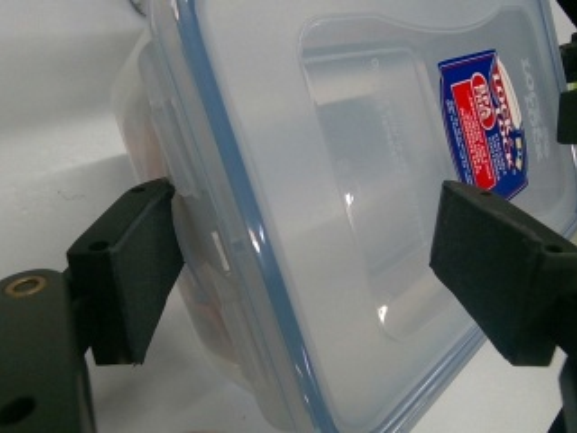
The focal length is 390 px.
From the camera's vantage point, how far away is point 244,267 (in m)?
0.085

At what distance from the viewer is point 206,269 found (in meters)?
0.098

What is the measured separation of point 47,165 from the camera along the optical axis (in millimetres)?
138

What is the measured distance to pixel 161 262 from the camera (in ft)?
0.300

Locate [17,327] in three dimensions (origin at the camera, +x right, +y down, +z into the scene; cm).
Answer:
(-4.3, 1.8, 6.1)

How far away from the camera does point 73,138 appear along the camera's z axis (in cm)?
14.7

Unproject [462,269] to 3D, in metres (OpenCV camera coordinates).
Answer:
(0.043, 0.013, 0.097)

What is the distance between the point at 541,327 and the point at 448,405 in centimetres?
12.4

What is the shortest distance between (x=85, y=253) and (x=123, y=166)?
0.090 meters

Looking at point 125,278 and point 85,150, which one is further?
point 85,150

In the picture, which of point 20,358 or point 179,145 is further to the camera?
point 179,145

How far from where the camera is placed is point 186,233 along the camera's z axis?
0.097 meters

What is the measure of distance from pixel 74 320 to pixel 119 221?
22 mm

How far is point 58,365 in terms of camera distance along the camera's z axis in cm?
5.5

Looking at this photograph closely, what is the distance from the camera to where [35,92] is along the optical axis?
0.480 feet

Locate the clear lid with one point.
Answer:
[368,199]

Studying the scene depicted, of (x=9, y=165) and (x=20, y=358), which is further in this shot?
(x=9, y=165)

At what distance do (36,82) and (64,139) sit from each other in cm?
2.7
